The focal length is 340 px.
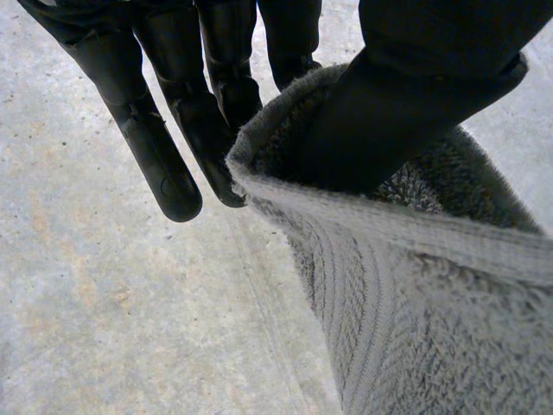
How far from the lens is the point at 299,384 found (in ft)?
2.209

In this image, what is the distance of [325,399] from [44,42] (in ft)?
3.131

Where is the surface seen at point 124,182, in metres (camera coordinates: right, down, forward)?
(-0.310, -0.056, 0.688)

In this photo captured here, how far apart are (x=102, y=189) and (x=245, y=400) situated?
0.498 m

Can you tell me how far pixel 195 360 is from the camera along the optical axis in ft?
2.093

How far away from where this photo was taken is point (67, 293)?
615 millimetres

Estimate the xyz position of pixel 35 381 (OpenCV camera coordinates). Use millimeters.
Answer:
(-409, 290, 570)

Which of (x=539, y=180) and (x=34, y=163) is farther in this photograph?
(x=539, y=180)

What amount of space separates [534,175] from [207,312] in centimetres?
89.2

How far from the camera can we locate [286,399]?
0.660 m

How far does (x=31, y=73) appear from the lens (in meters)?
0.702

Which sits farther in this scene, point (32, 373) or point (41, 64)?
point (41, 64)

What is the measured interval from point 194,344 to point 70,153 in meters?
0.454

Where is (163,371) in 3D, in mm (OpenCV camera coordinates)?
(-209, 296, 620)

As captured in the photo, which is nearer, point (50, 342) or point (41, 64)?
point (50, 342)

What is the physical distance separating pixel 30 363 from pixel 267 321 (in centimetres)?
41.9

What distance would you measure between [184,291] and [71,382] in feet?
0.779

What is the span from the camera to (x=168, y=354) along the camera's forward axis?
0.629 m

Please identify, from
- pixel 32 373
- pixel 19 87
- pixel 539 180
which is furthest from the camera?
pixel 539 180

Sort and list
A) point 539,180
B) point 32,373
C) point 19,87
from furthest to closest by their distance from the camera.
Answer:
point 539,180 → point 19,87 → point 32,373

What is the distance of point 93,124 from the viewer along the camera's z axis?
70.4 cm

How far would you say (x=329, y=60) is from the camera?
0.916m

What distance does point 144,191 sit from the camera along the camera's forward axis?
0.691 metres
